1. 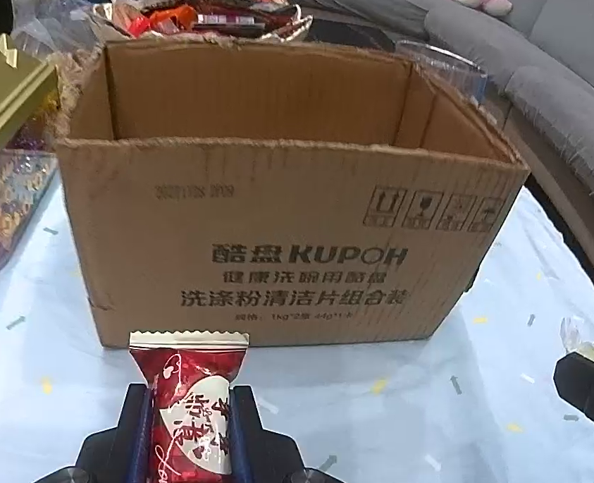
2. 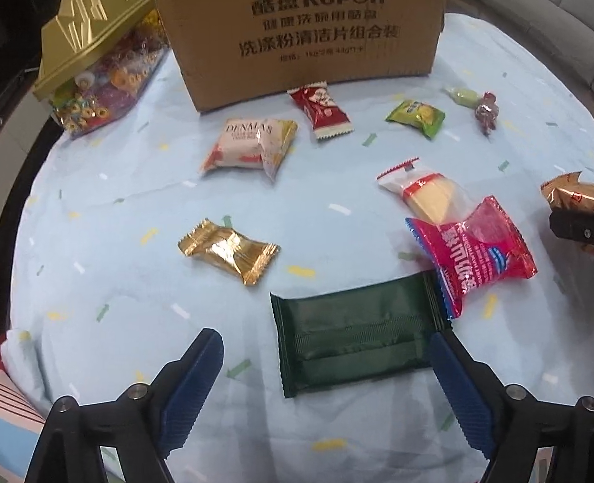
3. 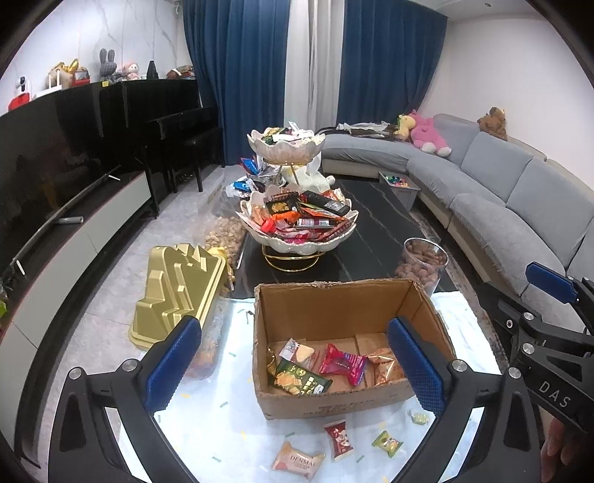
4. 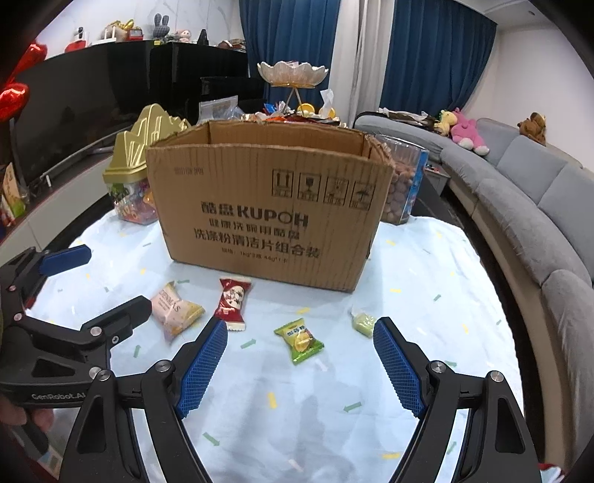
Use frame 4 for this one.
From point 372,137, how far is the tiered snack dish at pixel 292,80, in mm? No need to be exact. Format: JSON {"answer_mm": 381}
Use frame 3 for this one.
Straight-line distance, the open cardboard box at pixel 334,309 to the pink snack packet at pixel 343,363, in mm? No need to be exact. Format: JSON {"answer_mm": 93}
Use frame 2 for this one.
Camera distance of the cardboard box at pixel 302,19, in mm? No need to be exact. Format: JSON {"answer_mm": 179}
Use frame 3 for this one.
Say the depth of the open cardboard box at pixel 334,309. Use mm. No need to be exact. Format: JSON {"answer_mm": 326}
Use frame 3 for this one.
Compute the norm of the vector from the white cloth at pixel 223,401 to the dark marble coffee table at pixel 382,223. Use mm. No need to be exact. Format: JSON {"answer_mm": 680}
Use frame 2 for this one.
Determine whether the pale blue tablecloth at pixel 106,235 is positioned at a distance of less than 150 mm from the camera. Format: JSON {"answer": false}
